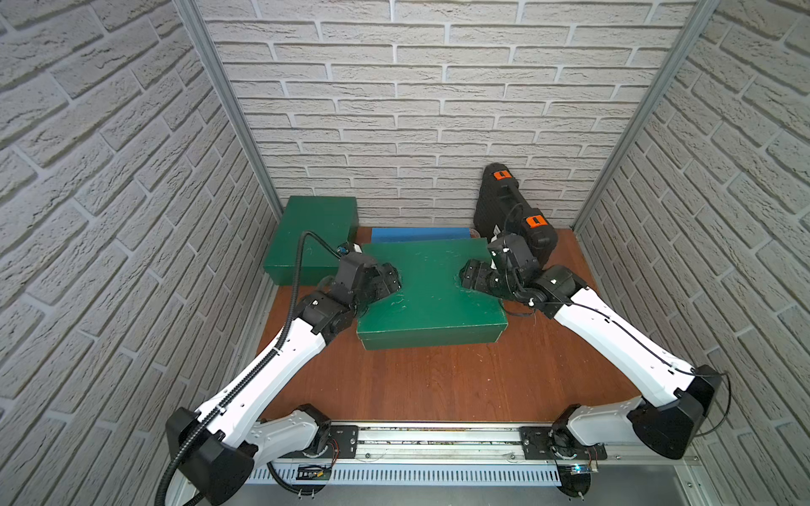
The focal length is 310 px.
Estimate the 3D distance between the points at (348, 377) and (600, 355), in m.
0.629
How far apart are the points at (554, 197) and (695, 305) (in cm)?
57.8
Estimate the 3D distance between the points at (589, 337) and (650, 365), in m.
0.080
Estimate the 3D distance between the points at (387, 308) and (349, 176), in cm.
60.2
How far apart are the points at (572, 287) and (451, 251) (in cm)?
34.3
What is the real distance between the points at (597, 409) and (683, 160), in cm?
65.3
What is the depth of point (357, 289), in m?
0.560
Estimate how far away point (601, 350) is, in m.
0.472
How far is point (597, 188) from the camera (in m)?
1.095
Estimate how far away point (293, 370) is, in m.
0.470
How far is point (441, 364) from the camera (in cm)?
88.7
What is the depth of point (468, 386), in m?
0.850
